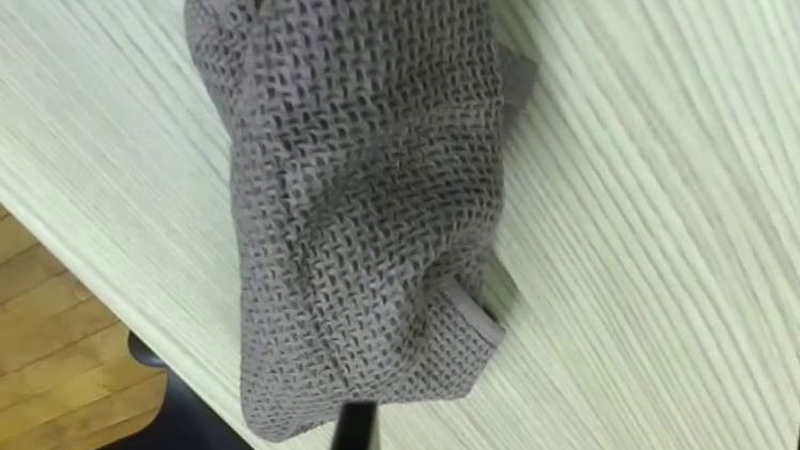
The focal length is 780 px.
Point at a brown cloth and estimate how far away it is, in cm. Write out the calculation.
Pixel: (371, 201)
Edges: (231, 206), (503, 165)
Size in pixels = √((503 - 231)² + (206 - 165)²) = 275 px
Real size ≈ 8.8 cm
Distance = focal length × real size / size in pixels = 780 × 8.8 / 275 = 25.0 cm
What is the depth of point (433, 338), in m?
0.310
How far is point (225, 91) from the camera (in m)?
0.257
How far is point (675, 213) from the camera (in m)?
0.306
